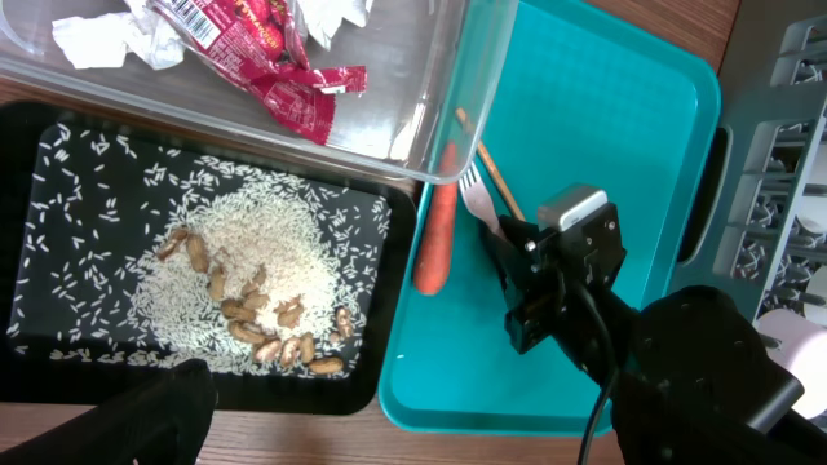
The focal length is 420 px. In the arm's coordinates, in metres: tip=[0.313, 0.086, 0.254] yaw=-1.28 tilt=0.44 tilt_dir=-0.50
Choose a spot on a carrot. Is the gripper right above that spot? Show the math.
Carrot: at (432, 270)
Where the gripper would land: (310, 229)
Error right in the picture ≈ 0.096 m
Error up in the picture ≈ -0.036 m
Picture right, in the arm's axes = (cos(yaw), sin(yaw)) = (cos(-1.28), sin(-1.28)) = (0.287, -0.958)
Picture up, in the arm's axes = (-sin(yaw), cos(yaw)) = (0.958, 0.287)
Move = error right × picture right + error up × picture up = 0.096 × (0.287, -0.958) + (-0.036) × (0.958, 0.287) = (-0.007, -0.102) m
Target = tip + move = (0.313, 0.086) + (-0.007, -0.102) = (0.306, -0.016) m
Distance to move = √((-0.007)² + (-0.102)²) = 0.102 m
Lined up (within 0.02 m)? 0.102 ≥ 0.02, so no
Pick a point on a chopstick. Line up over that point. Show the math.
Chopstick: at (498, 180)
Where the gripper would land: (310, 229)
Error right in the picture ≈ 0.164 m
Error up in the picture ≈ 0.040 m
Picture right, in the arm's axes = (cos(yaw), sin(yaw)) = (cos(-1.28), sin(-1.28)) = (0.287, -0.958)
Picture up, in the arm's axes = (-sin(yaw), cos(yaw)) = (0.958, 0.287)
Move = error right × picture right + error up × picture up = 0.164 × (0.287, -0.958) + 0.040 × (0.958, 0.287) = (0.085, -0.146) m
Target = tip + move = (0.313, 0.086) + (0.085, -0.146) = (0.398, -0.060) m
Distance to move = √(0.085² + (-0.146)²) = 0.169 m
Lined up already (within 0.02 m)? 0.169 ≥ 0.02, so no
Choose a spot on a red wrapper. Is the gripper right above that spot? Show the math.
Red wrapper: at (242, 32)
Where the gripper would land: (310, 229)
Error right in the picture ≈ -0.043 m
Error up in the picture ≈ 0.134 m
Picture right, in the arm's axes = (cos(yaw), sin(yaw)) = (cos(-1.28), sin(-1.28)) = (0.287, -0.958)
Picture up, in the arm's axes = (-sin(yaw), cos(yaw)) = (0.958, 0.287)
Move = error right × picture right + error up × picture up = -0.043 × (0.287, -0.958) + 0.134 × (0.958, 0.287) = (0.116, 0.080) m
Target = tip + move = (0.313, 0.086) + (0.116, 0.080) = (0.429, 0.166) m
Distance to move = √(0.116² + 0.080²) = 0.141 m
Lined up (within 0.02 m)? 0.141 ≥ 0.02, so no
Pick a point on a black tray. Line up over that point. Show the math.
Black tray: at (39, 380)
Where the gripper would land: (310, 229)
Error right in the picture ≈ -0.189 m
Error up in the picture ≈ -0.100 m
Picture right, in the arm's axes = (cos(yaw), sin(yaw)) = (cos(-1.28), sin(-1.28)) = (0.287, -0.958)
Picture up, in the arm's axes = (-sin(yaw), cos(yaw)) = (0.958, 0.287)
Move = error right × picture right + error up × picture up = -0.189 × (0.287, -0.958) + (-0.100) × (0.958, 0.287) = (-0.150, 0.152) m
Target = tip + move = (0.313, 0.086) + (-0.150, 0.152) = (0.163, 0.238) m
Distance to move = √((-0.150)² + 0.152²) = 0.214 m
Lined up already (within 0.02 m)? 0.214 ≥ 0.02, so no
